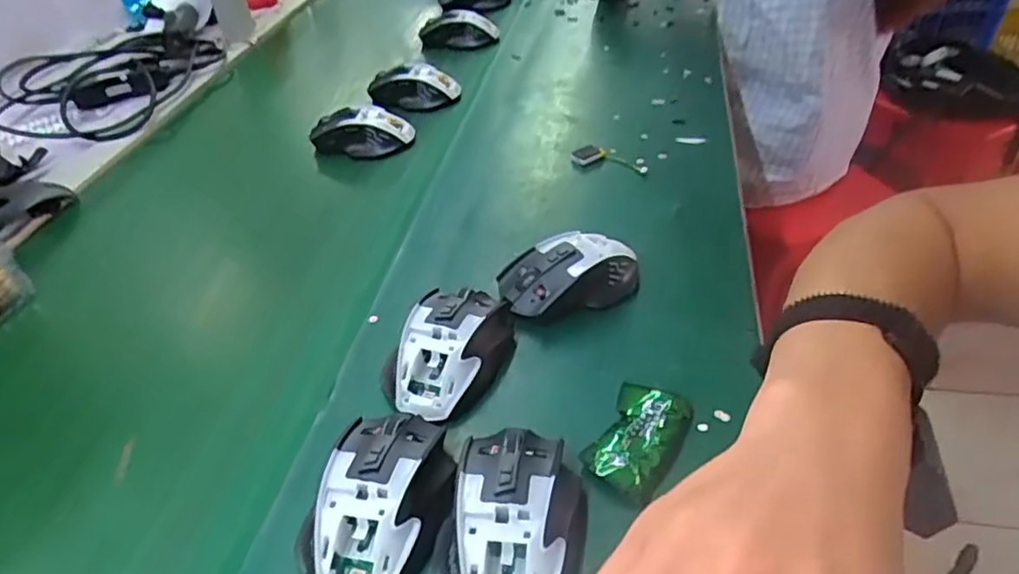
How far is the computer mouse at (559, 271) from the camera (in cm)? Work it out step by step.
Edges: (498, 289), (637, 260)
Real span ≈ 11.2 cm
Span in the image = √((637 − 498)² + (289 − 260)²) = 142 px
Focal length ≈ 650 px
Distance = focal length × real span / span in the image = 650 × 11.2 / 142 = 51.3 cm
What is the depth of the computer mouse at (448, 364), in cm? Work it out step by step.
Edges: (482, 291), (422, 418)
Real span ≈ 10.0 cm
Span in the image = √((482 − 422)² + (418 − 291)²) = 140 px
Distance = focal length × real span / span in the image = 650 × 10.0 / 140 = 46.4 cm
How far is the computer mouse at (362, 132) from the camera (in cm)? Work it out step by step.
Edges: (309, 135), (416, 135)
Real span ≈ 12.4 cm
Span in the image = 416 − 309 = 107 px
Distance = focal length × real span / span in the image = 650 × 12.4 / 107 = 75.3 cm
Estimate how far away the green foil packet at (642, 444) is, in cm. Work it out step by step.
Edges: (678, 394), (618, 494)
Real span ≈ 7.4 cm
Span in the image = √((678 − 618)² + (494 − 394)²) = 117 px
Distance = focal length × real span / span in the image = 650 × 7.4 / 117 = 41.1 cm
